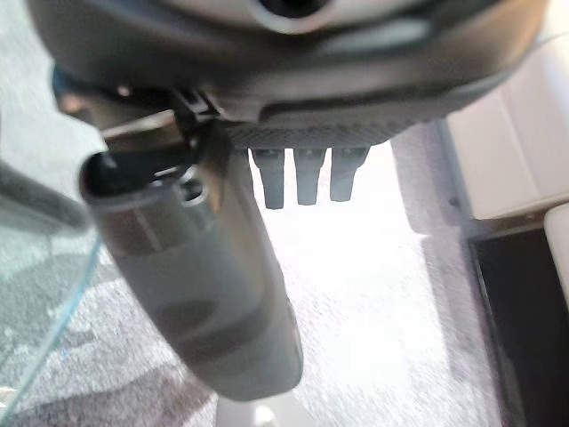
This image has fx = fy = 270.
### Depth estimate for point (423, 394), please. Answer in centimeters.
51.3

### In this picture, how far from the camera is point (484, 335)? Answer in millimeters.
583

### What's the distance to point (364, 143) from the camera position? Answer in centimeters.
7.7

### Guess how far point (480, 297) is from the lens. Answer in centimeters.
61.1

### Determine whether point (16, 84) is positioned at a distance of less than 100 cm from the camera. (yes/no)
yes

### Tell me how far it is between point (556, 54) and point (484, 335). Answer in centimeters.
55.3

